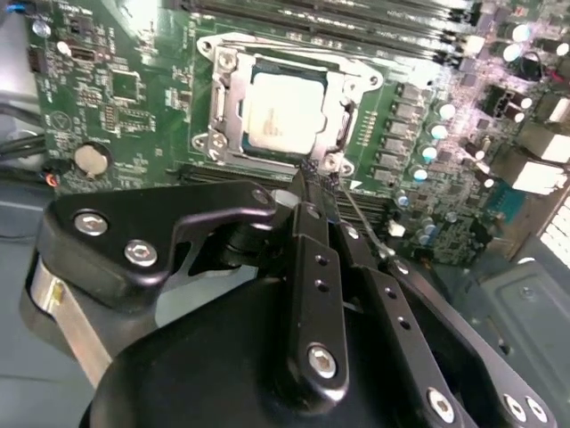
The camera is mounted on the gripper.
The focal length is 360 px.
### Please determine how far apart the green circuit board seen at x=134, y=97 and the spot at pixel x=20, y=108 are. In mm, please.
They're about 84 millimetres apart.

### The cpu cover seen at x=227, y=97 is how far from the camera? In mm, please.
199 millimetres.

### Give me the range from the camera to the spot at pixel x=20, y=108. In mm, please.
225 millimetres, roughly.

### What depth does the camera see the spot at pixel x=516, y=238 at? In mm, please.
Looks like 226 millimetres.

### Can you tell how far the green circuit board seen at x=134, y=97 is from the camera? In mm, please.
The camera is 205 millimetres from the green circuit board seen at x=134, y=97.

